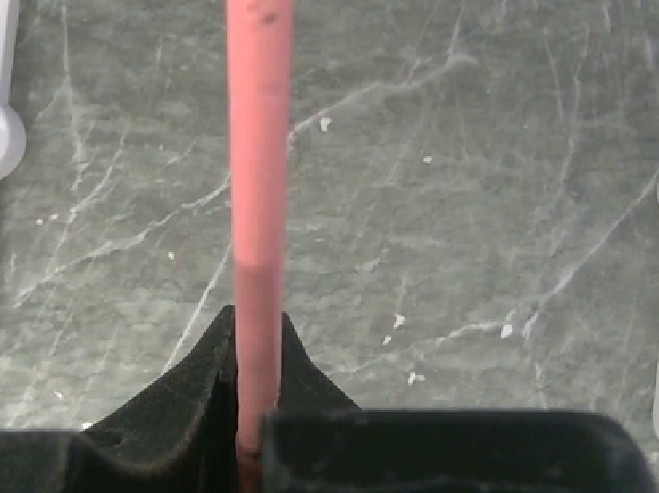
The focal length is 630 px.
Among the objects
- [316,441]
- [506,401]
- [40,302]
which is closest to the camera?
[316,441]

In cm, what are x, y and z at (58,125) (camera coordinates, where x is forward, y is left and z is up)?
(41.8, 18.7, 8.4)

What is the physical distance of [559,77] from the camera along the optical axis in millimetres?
461

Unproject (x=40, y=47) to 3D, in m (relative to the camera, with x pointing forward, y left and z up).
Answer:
(0.417, 0.200, 0.138)

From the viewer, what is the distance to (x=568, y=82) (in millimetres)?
462

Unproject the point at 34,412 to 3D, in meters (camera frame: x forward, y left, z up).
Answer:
(0.416, 0.203, -0.114)

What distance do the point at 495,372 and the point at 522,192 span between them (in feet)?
0.425

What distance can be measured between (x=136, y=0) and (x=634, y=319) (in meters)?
0.420

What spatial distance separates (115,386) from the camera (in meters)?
0.423

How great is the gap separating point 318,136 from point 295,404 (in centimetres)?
36.6

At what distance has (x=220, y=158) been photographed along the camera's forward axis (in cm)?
43.2

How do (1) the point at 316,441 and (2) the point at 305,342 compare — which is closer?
(1) the point at 316,441

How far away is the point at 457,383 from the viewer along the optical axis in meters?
0.451

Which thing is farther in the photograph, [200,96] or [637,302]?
[637,302]

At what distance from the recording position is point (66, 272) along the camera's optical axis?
41.9cm

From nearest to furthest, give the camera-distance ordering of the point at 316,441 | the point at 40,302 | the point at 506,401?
1. the point at 316,441
2. the point at 40,302
3. the point at 506,401

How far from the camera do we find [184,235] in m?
0.429

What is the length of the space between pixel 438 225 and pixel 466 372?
0.347ft

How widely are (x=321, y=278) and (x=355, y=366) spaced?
66 mm

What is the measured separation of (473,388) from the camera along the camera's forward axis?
1.485ft

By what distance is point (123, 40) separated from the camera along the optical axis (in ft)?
1.390

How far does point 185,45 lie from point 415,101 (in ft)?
0.544

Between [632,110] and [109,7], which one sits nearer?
[109,7]
